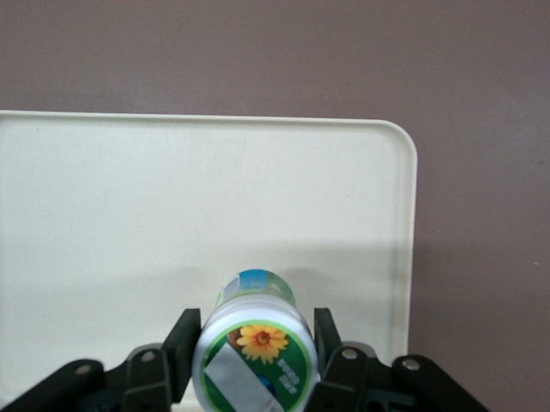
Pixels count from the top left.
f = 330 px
### What's the straight distance from the green gum at (256, 345) over to the cream-beige tray at (172, 196), in centimetres? Return JSON.
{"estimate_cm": 19.0}

### I need to know which is nearer the camera, the green gum at (256, 345) or the cream-beige tray at (172, 196). Return JSON.
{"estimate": "green gum"}

### distance from camera to the spot at pixel (204, 169), in centimetres? Return JSON.
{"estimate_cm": 29.1}

